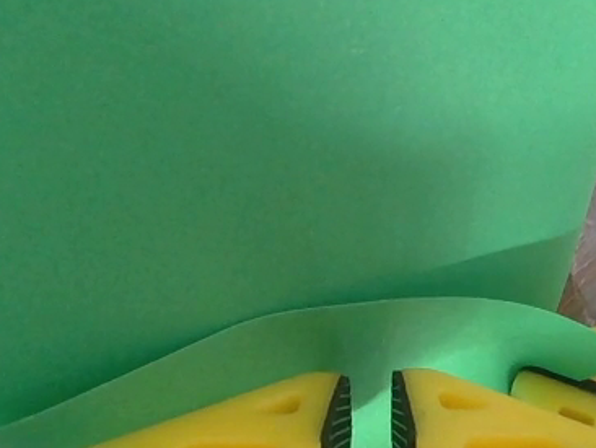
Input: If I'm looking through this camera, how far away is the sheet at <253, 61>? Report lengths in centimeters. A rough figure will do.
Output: 7
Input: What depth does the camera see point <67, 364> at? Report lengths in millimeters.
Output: 70
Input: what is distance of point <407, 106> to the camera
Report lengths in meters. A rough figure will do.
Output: 0.08
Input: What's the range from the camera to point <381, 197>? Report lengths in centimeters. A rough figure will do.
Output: 8
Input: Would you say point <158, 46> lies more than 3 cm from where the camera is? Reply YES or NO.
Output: YES
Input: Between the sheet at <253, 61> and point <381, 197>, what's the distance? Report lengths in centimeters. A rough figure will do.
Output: 3
